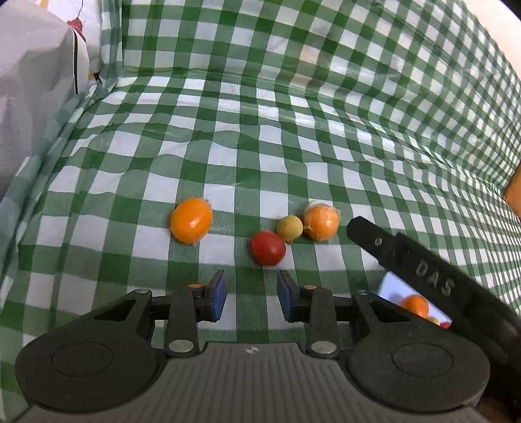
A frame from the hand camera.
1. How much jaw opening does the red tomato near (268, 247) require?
1.3 inches or so.
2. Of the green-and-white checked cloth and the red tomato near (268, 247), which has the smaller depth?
The red tomato is closest.
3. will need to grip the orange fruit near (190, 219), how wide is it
Approximately 1.7 inches.
